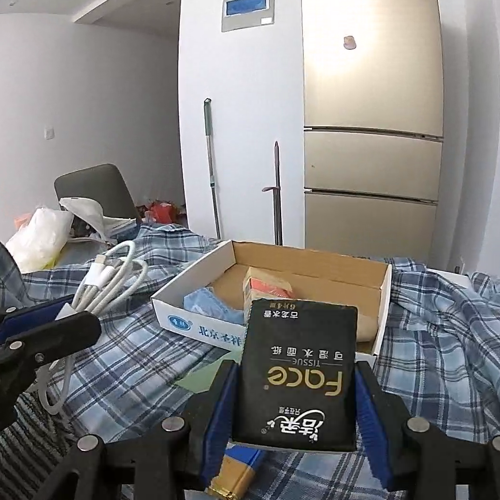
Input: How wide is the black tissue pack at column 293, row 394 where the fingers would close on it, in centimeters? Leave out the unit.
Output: 4.3
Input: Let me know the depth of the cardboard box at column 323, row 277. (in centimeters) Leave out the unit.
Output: 41.6
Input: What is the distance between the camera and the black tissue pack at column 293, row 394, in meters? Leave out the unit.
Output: 0.106
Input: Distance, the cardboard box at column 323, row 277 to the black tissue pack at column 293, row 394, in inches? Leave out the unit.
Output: 12.6
